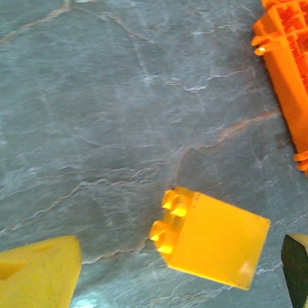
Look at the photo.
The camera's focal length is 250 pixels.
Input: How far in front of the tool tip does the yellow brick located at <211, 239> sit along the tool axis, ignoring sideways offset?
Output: Approximately 0.01 m
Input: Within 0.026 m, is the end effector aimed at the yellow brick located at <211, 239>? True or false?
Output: True
